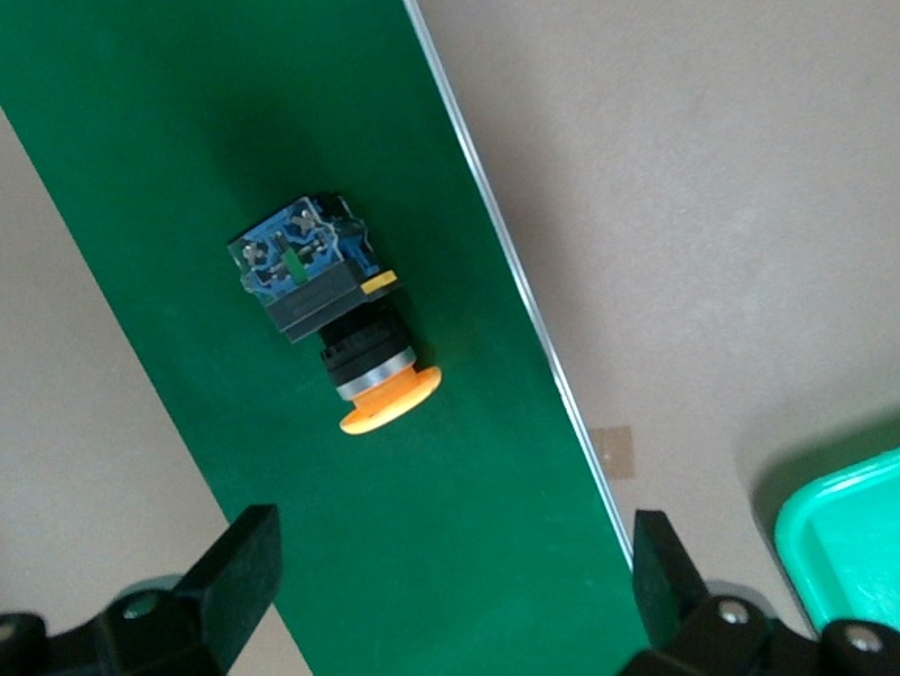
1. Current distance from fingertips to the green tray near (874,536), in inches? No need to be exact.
I'd put it at 10 in.
